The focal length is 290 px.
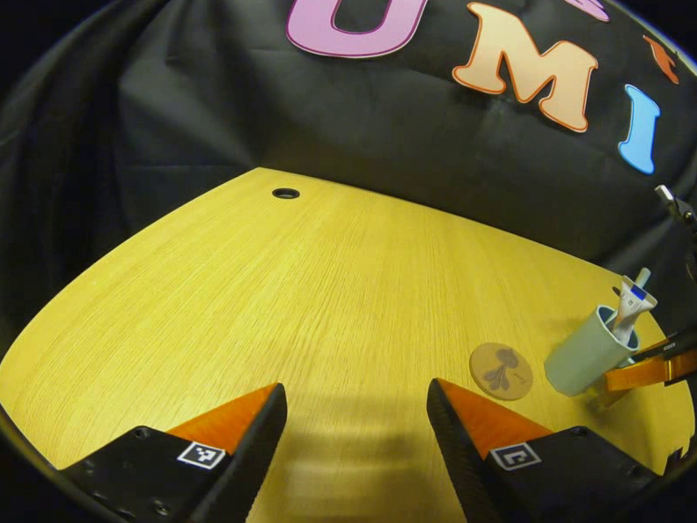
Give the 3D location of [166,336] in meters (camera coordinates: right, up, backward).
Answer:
(-0.177, -0.080, -0.222)

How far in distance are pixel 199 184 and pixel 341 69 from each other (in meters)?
0.436

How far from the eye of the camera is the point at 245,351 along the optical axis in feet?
0.772

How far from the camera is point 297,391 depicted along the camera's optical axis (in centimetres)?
21.3

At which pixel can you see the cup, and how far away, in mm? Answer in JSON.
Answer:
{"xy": [586, 354], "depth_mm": 209}

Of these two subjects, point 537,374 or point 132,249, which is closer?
point 537,374

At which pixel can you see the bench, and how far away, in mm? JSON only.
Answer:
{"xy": [291, 300], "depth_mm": 305}

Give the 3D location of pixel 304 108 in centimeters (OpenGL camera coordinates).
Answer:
(-9.7, 37.2, -51.8)

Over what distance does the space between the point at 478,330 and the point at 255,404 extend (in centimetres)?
29.7

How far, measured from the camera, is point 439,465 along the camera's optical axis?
16.6 cm

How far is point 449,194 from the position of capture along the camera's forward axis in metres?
0.598

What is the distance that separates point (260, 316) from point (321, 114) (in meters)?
0.489

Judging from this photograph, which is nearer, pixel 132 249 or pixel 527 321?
pixel 132 249

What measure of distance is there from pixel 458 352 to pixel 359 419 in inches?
5.77

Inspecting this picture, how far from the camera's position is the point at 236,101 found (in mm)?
502

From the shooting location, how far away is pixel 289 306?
29.6 centimetres

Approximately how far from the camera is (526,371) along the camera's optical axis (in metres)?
0.266

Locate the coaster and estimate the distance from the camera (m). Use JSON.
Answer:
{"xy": [500, 371], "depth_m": 0.265}

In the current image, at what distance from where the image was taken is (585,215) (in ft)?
1.717
